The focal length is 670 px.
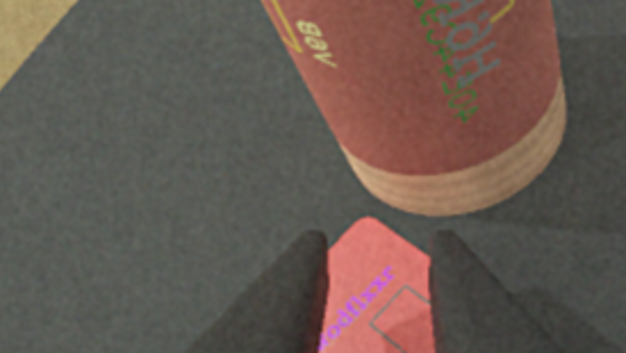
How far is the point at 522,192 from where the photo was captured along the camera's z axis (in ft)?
0.448

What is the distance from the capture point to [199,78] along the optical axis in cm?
20.0

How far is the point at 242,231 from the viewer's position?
0.159 metres

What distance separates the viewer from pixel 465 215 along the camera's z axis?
5.47 inches

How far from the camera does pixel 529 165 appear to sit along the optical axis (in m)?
0.133

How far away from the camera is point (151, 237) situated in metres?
0.169

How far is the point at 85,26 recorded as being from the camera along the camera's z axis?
0.814ft

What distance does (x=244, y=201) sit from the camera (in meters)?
0.164
